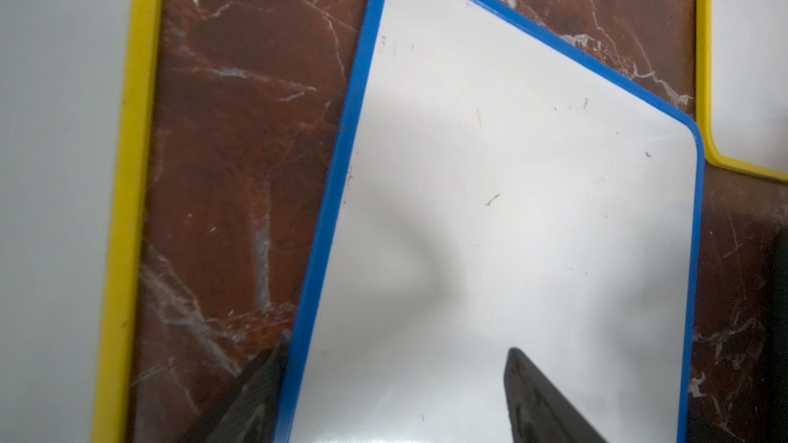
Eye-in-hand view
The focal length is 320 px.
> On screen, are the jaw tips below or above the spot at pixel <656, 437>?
above
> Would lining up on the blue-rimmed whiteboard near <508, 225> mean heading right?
yes
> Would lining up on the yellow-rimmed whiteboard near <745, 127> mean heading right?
yes
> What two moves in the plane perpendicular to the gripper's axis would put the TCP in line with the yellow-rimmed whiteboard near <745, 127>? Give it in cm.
23.6 cm right, then 2.8 cm up
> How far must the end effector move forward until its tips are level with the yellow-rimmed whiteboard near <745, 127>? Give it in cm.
~13.9 cm
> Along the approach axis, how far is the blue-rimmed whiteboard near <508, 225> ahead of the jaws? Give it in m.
~0.048 m
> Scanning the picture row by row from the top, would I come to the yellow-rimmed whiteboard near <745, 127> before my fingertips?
yes
